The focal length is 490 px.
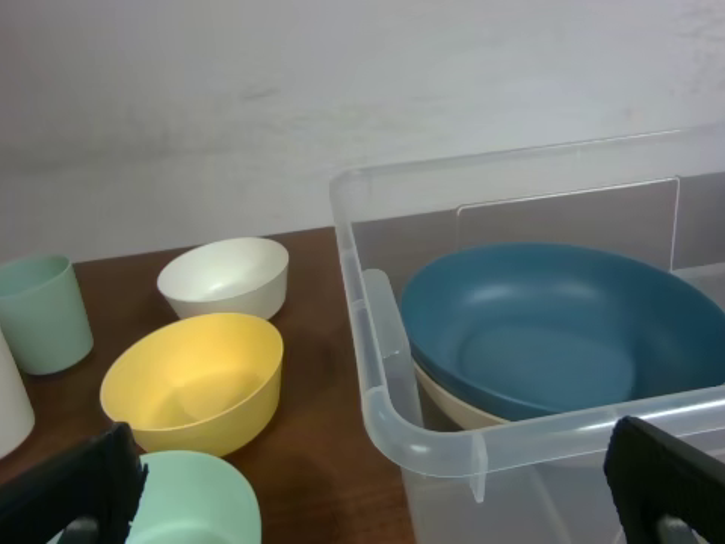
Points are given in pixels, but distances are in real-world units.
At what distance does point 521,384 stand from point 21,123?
58.4 cm

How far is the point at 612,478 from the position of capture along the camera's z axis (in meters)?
0.093

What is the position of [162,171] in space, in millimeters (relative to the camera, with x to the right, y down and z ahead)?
(-237, -119, 590)

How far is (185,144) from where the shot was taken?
579 mm

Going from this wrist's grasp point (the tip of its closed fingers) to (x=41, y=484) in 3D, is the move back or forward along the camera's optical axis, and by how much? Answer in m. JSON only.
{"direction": "back", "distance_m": 0.024}

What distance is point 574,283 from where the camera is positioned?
0.379 m

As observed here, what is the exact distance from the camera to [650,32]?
1.881 ft

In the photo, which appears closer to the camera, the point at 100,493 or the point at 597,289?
the point at 100,493

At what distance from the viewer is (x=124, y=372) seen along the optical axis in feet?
1.107

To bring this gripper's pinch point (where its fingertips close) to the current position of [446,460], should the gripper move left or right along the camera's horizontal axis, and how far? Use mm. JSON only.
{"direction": "right", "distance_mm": 24}

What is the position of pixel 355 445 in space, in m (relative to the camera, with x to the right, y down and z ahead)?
(-0.004, 0.111, 0.315)

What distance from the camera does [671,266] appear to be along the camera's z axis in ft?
1.436

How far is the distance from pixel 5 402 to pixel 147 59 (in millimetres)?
373

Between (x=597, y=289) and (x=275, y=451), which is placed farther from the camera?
(x=597, y=289)

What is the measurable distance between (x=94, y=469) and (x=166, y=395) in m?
0.306

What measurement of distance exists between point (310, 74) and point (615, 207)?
13.97 inches

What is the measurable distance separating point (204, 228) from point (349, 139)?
0.706 ft

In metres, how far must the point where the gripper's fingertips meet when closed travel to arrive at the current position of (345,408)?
0.258

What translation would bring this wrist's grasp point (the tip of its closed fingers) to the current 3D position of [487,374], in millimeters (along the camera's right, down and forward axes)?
(81, 34, 229)

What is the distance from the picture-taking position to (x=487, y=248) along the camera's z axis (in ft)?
1.273

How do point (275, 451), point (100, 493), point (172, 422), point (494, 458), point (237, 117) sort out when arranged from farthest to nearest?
point (237, 117)
point (172, 422)
point (275, 451)
point (494, 458)
point (100, 493)

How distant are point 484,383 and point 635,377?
99mm

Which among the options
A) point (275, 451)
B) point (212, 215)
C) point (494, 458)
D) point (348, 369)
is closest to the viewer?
point (494, 458)

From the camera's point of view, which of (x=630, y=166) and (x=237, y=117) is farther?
(x=237, y=117)

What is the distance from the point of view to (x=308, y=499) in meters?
0.284

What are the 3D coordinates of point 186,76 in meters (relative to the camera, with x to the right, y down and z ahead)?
(-0.193, -0.215, 0.544)

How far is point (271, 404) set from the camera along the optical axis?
0.327 m
